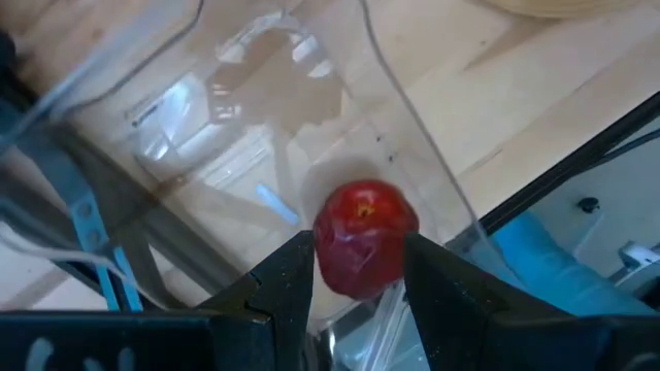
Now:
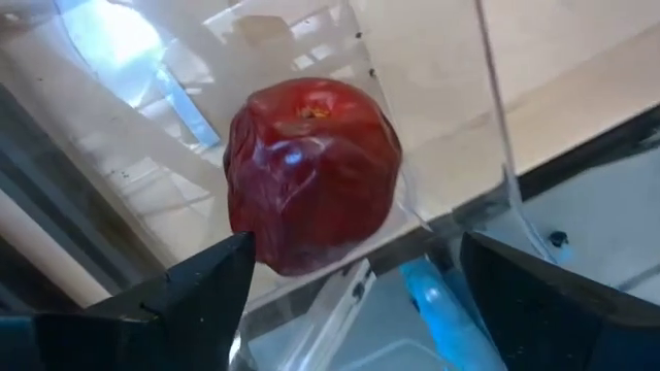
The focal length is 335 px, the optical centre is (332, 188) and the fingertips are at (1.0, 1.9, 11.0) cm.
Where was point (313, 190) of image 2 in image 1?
[373, 260]
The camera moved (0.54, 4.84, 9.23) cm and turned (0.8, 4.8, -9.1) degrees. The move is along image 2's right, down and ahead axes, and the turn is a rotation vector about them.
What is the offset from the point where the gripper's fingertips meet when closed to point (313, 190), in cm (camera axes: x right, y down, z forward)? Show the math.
Same point in image 1: (373, 260)
Lens distortion: small
Corrected for the turn = (373, 260) rotated by (-0.8, -4.8, 9.1) degrees = (333, 268)
Disparity in y = 268 - 190 = 78 px
Pixels from centre = 268 - 188 = 80 px
Depth = (focal length * move down - pixels from centre * move ahead) / disparity = (335 * 4.84 - 80 * 9.23) / 78 = (1621.4 - 738.4) / 78 = 883 / 78 = 11.3 cm
Right of the camera = (x - centre x) * depth / focal length = (313 - 332) * 11.3 / 335 = -0.6 cm
Down from the camera = (y - centre y) * depth / focal length = (190 - 188) * 11.3 / 335 = 0.1 cm
From the fingertips = (right, down, depth) - fingertips = (-0.6, 0.1, 11.3) - (1.0, 1.9, 11.0) = (-1.6, -1.8, 0.3) cm
If I closed now, would that point be between the fingertips? maybe
